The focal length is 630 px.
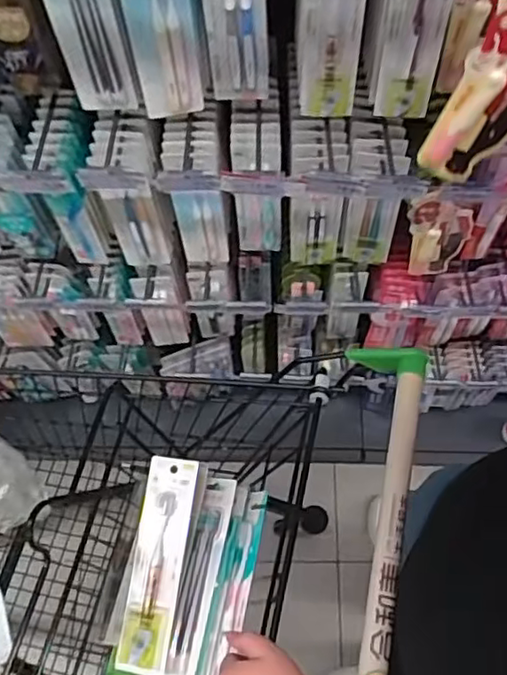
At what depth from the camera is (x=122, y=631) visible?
2.280 feet

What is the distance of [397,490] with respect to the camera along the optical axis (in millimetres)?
605

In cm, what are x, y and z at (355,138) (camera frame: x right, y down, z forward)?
(13.1, -25.5, 81.0)

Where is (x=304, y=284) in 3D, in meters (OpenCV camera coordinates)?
(0.084, -0.086, 1.021)

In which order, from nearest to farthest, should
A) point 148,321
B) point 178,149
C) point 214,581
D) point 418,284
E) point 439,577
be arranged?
point 439,577, point 214,581, point 178,149, point 418,284, point 148,321

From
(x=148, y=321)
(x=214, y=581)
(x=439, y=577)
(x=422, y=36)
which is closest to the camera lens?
(x=439, y=577)

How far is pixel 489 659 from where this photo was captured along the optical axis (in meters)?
0.450

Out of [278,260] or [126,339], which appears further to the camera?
[126,339]

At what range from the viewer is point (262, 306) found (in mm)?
963

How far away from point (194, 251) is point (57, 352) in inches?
16.19

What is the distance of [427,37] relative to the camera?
2.147ft

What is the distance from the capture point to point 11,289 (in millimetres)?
1052

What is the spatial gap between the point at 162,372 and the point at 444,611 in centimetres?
83.8

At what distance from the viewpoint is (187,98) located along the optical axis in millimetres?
748

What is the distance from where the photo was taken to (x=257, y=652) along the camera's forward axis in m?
0.575

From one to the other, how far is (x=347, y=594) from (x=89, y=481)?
0.633m

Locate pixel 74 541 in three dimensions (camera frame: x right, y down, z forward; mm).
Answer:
(-300, 343, 1062)

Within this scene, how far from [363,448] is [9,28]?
102.8cm

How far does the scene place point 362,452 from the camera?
139.0 centimetres

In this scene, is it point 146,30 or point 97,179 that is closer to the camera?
point 146,30

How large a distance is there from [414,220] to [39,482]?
749 millimetres

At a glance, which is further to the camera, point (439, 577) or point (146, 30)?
point (146, 30)

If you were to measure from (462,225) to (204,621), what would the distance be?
2.034 feet
